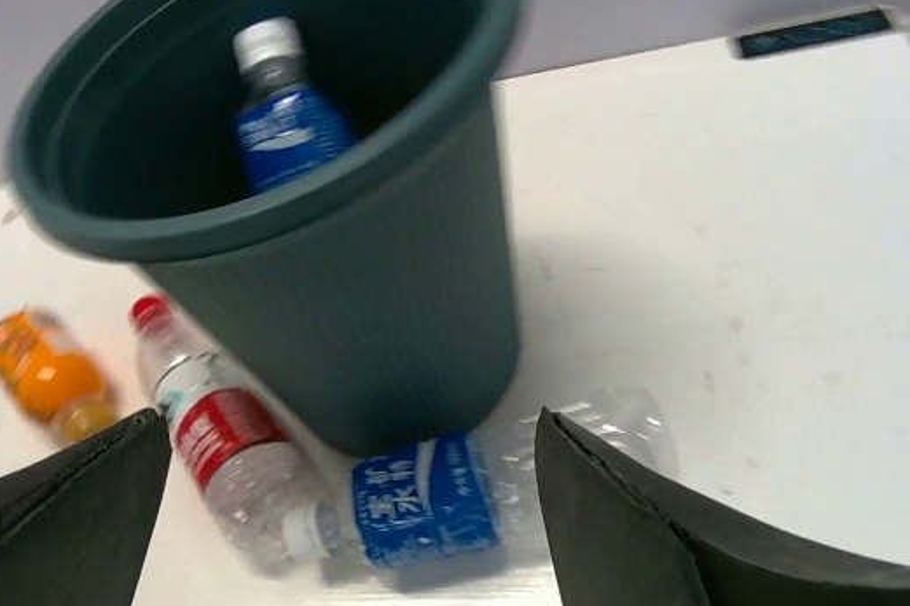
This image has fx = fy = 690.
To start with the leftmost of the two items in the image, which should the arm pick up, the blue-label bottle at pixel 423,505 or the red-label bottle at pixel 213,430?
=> the red-label bottle
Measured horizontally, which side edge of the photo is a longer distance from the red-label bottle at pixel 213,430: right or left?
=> right
